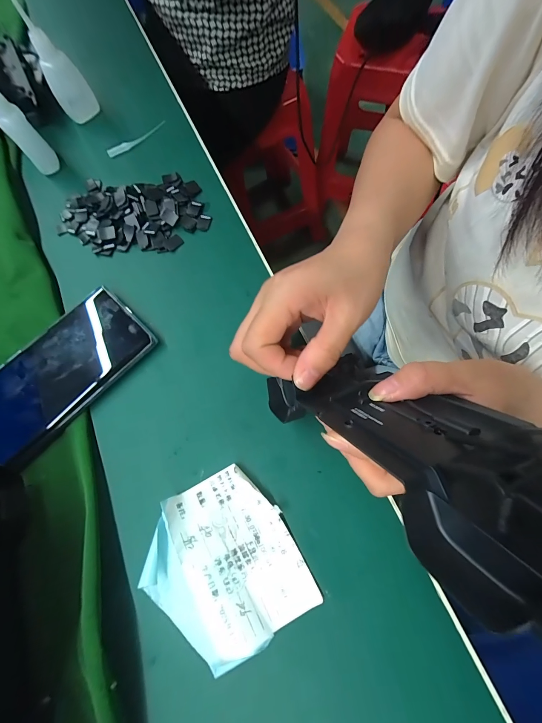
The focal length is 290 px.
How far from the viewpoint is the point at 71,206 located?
0.964ft

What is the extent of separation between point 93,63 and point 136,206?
0.328 meters

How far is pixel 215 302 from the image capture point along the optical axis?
25.3 centimetres

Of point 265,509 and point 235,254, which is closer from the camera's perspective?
point 265,509

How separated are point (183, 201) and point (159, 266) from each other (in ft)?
0.219

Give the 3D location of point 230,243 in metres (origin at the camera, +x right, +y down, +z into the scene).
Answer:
(-0.034, -0.103, 0.267)

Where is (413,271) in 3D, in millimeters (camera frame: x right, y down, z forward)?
(161, -100, 329)

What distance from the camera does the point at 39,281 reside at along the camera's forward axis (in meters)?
0.266

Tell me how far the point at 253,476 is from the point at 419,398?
0.392ft

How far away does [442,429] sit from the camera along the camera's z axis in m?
0.116

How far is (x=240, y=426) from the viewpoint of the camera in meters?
0.216

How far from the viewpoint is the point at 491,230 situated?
191mm

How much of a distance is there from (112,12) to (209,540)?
63.9cm

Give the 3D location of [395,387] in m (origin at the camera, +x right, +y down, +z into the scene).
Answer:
(0.063, 0.014, 0.144)

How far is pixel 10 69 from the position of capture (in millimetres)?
315

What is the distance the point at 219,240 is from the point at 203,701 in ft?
1.067

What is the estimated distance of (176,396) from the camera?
0.228 m

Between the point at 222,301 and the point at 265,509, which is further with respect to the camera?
the point at 222,301

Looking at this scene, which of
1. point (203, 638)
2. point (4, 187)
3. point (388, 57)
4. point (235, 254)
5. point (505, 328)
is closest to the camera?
point (203, 638)

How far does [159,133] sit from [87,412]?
0.953ft

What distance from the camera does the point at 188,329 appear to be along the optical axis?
0.248 m

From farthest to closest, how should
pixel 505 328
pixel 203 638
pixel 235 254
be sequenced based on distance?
pixel 235 254
pixel 505 328
pixel 203 638

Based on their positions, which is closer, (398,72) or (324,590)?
(324,590)
